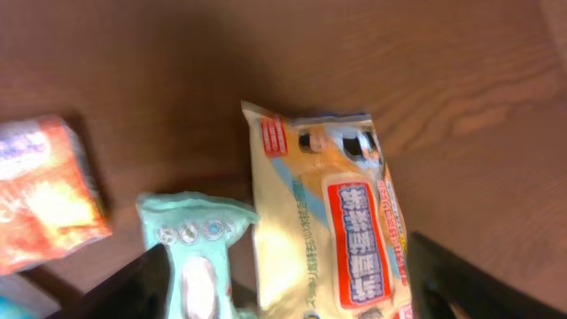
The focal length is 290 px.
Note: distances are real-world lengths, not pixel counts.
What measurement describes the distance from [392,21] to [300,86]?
152 millimetres

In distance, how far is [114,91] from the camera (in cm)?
21.4

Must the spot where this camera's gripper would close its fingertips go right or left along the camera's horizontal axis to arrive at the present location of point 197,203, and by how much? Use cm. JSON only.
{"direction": "left", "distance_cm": 5.6}

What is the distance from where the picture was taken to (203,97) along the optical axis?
23.5 centimetres

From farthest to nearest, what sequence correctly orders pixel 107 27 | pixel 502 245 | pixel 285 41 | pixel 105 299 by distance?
pixel 502 245 → pixel 285 41 → pixel 107 27 → pixel 105 299

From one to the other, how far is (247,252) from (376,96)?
201mm

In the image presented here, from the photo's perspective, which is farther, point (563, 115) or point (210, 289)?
point (563, 115)

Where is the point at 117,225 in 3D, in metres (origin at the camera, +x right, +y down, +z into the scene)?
(-0.113, 0.047, 0.198)

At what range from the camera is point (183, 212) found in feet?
0.61

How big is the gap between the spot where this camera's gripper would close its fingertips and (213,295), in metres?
0.11

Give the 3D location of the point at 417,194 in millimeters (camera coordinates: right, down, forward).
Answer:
(140, 37, 293)

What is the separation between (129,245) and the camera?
199 mm

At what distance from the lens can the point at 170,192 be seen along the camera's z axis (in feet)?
0.70

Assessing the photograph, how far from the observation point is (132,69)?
22.1 cm

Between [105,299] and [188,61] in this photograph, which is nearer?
[105,299]

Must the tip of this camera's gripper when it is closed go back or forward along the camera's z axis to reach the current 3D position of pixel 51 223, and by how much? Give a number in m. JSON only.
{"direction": "forward", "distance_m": 0.070}

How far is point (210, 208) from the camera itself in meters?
0.19

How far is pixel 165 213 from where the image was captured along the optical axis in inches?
7.29

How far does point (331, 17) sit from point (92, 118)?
0.791 feet

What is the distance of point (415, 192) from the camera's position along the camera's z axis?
0.961 ft

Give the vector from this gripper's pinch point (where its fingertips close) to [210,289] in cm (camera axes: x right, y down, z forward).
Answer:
(-4.5, 4.8, 8.7)

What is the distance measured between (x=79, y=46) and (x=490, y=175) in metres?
0.43

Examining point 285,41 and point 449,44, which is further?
point 449,44

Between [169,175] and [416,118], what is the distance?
0.26 metres

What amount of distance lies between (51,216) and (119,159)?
55 millimetres

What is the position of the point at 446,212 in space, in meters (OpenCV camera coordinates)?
(0.176, 0.057, 0.303)

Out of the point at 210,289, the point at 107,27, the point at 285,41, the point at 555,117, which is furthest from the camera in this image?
the point at 555,117
